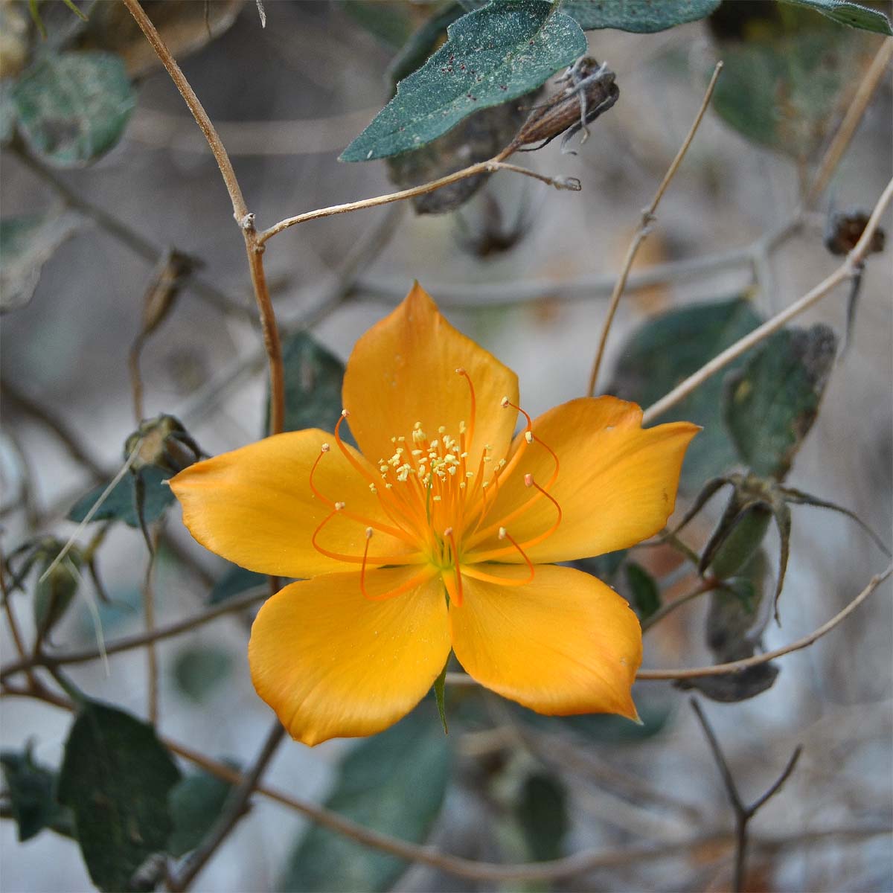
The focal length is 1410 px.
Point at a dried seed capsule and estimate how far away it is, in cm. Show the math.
Location: (571, 106)
Edges: (514, 148), (611, 71)
Span in pixels = sqrt((611 - 514)**2 + (148 - 71)**2) = 124 px
True span ~ 1.2 cm
Depth = focal length * true span / span in pixels = 1410 * 1.2 / 124 = 13.6 cm
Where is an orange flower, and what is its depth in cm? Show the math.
Location: (438, 535)
Edges: (196, 539), (674, 499)
Span in pixels = sqrt((674 - 196)**2 + (539 - 499)**2) = 480 px
True span ~ 5.1 cm
Depth = focal length * true span / span in pixels = 1410 * 5.1 / 480 = 15.0 cm
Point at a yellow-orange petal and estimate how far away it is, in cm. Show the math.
Location: (283, 507)
Edges: (170, 486), (415, 548)
Span in pixels = sqrt((415 - 170)**2 + (548 - 486)**2) = 253 px
True span ~ 2.6 cm
Depth = focal length * true span / span in pixels = 1410 * 2.6 / 253 = 14.5 cm
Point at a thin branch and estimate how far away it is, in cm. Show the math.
Location: (646, 231)
Edges: (586, 391), (718, 62)
Span in pixels = sqrt((718 - 586)**2 + (391 - 62)**2) = 354 px
True span ~ 3.9 cm
Depth = focal length * true span / span in pixels = 1410 * 3.9 / 354 = 15.5 cm
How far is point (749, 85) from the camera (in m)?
0.20
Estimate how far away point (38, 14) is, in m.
0.19
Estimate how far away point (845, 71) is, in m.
0.20
